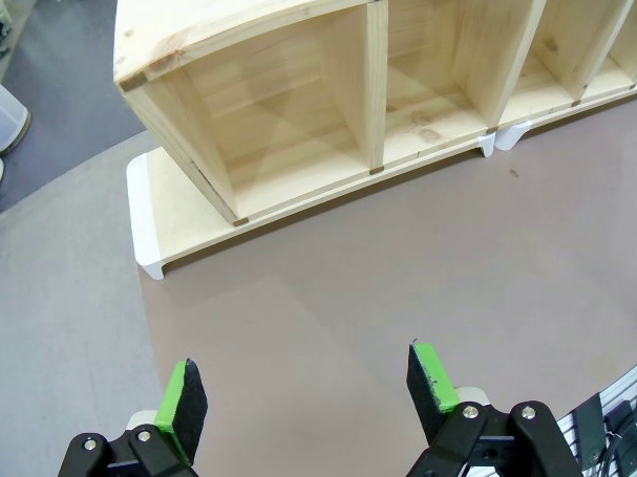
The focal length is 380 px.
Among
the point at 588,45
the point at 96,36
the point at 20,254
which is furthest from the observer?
the point at 96,36

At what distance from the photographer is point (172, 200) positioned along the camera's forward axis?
528mm

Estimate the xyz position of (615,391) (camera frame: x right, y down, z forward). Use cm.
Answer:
(43.8, 22.3, 40.5)

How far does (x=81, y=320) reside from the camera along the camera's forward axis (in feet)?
4.655

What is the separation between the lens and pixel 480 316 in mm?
473

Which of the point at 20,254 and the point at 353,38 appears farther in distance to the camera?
the point at 20,254

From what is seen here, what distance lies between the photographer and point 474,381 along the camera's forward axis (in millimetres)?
444

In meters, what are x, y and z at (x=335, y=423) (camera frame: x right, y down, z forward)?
(0.021, 0.237, 0.449)

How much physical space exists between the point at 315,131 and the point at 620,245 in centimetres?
51.5

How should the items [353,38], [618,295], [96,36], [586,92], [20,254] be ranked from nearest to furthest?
[353,38] < [618,295] < [586,92] < [20,254] < [96,36]

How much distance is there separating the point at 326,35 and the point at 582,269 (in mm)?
487

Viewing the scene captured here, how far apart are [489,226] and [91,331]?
155.8cm

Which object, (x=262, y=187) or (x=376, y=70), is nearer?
(x=376, y=70)

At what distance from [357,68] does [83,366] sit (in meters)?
1.602

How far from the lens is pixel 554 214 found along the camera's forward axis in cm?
50.6

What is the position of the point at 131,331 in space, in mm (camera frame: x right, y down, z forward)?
(-753, 372, 1376)

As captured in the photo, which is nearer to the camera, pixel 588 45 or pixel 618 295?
pixel 588 45

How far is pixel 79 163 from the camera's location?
5.670 feet

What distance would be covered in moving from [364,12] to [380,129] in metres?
0.162

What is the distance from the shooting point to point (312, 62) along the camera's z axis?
1.712ft

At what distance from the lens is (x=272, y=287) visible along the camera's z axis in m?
0.522

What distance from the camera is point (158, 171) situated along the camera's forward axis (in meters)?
0.551

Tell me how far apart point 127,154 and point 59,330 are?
907mm
